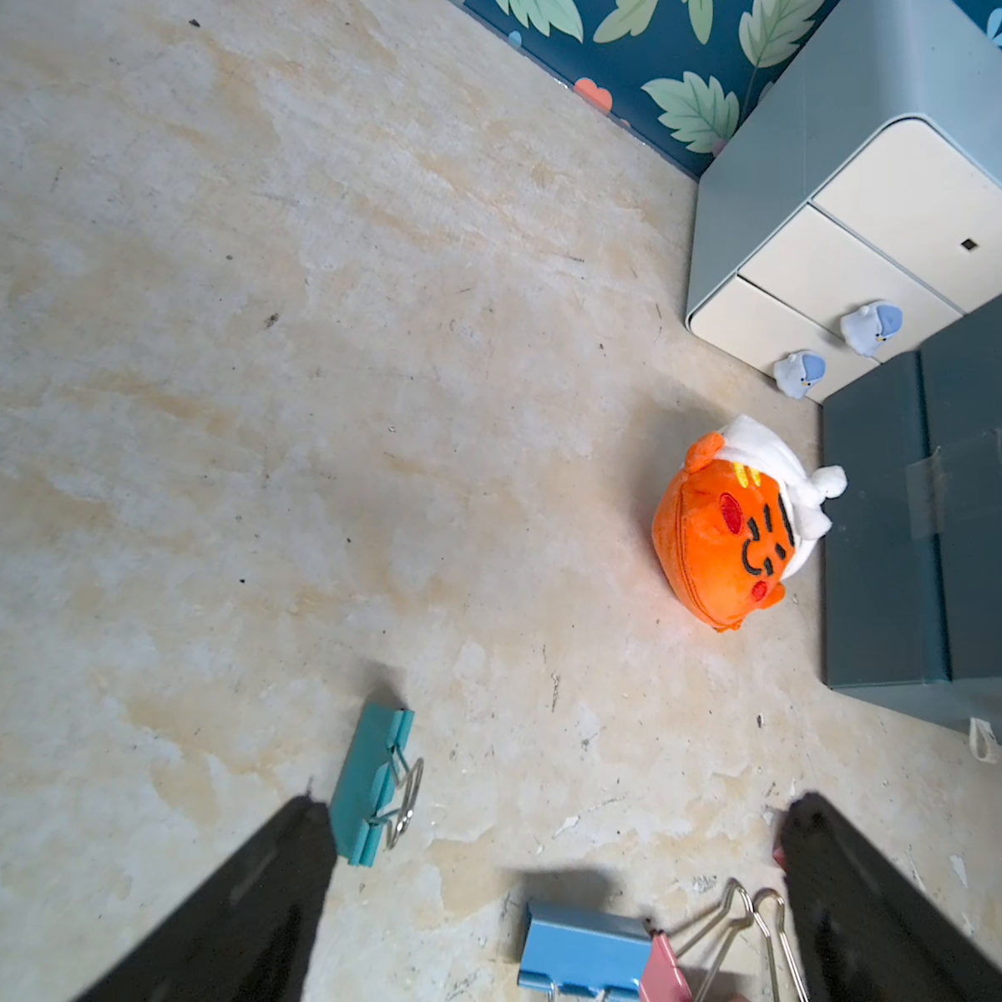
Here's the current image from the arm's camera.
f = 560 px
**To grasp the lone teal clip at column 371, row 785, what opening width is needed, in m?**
It measures about 0.032 metres.

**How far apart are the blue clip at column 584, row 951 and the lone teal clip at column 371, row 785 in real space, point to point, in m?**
roughly 0.107 metres

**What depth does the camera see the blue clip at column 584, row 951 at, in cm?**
Approximately 22.4 centimetres.

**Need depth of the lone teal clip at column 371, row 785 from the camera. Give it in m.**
The depth is 0.212 metres.

